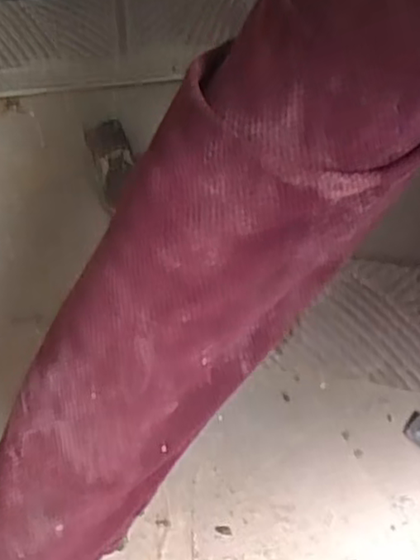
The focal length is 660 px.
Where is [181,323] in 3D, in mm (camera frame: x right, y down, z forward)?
(-12, 16, 271)

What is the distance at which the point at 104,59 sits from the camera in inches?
21.86

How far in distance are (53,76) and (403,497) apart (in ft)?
1.40

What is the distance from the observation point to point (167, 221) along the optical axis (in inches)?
10.09

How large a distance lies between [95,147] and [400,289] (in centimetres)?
26.4

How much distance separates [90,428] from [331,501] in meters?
0.27

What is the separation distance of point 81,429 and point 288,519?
25.4 cm

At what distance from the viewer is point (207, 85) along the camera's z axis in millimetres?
264

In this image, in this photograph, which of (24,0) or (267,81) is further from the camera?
(24,0)

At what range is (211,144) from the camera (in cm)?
24.2

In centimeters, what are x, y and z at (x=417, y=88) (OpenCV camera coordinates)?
(6.9, -6.4, 21.8)

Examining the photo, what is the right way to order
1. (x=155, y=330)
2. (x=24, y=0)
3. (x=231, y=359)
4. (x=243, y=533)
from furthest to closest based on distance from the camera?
(x=24, y=0) → (x=243, y=533) → (x=231, y=359) → (x=155, y=330)

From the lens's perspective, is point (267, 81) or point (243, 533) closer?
point (267, 81)

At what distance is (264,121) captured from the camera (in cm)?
23.6

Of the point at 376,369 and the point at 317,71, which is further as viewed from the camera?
the point at 376,369

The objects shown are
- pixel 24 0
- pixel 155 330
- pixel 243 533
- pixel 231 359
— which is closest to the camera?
pixel 155 330

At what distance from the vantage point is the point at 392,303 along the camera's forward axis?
20.90 inches

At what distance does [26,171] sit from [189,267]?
12.96 inches

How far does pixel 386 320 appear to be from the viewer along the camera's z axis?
1.727ft

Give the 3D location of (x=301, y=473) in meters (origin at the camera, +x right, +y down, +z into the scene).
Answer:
(0.064, 0.135, 0.504)

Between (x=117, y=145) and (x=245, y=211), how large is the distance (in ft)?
0.97

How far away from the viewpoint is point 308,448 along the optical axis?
50.7 cm

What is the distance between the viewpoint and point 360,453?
1.680ft
